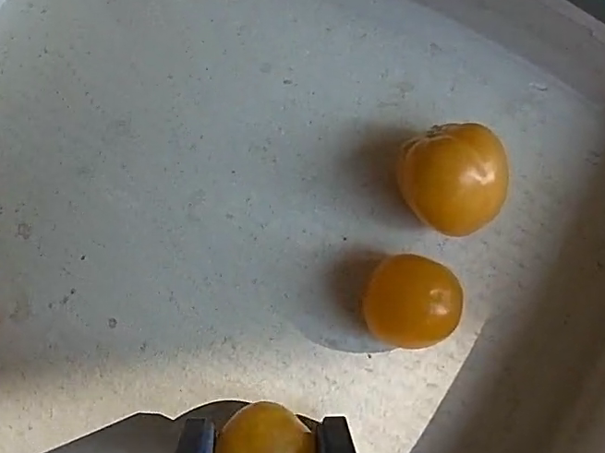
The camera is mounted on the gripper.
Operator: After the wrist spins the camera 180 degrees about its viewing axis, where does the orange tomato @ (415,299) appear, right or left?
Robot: left
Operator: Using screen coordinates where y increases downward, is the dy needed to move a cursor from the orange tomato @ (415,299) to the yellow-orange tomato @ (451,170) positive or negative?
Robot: negative
